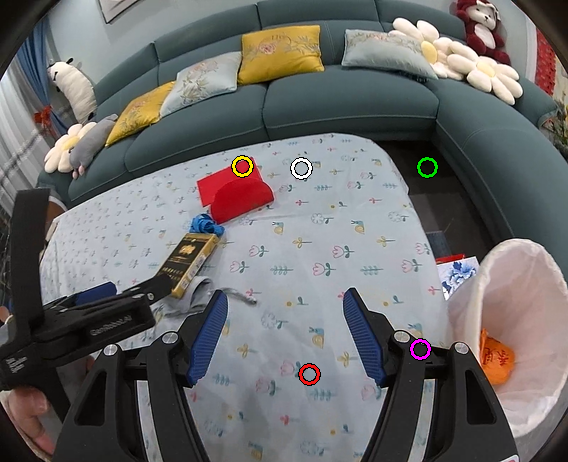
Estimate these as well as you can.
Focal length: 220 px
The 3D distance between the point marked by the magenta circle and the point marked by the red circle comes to 14 cm.
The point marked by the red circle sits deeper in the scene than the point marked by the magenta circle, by 11 cm.
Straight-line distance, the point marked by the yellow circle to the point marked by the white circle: 9 cm.
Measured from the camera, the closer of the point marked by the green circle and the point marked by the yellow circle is the point marked by the yellow circle.
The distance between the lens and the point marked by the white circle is 33 cm.
